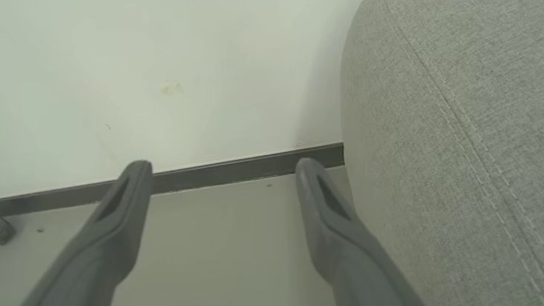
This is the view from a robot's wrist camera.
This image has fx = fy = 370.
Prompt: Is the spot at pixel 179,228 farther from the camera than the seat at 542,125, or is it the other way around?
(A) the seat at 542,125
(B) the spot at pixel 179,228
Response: (B)

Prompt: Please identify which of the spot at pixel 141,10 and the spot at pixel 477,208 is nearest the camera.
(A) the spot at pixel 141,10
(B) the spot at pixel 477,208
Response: (B)

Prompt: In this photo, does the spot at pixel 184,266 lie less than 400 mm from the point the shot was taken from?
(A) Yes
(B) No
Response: (B)

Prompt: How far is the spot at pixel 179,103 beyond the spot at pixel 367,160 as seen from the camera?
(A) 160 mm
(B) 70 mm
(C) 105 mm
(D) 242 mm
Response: (D)

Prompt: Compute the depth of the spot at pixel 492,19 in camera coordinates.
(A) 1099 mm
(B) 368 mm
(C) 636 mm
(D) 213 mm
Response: (D)

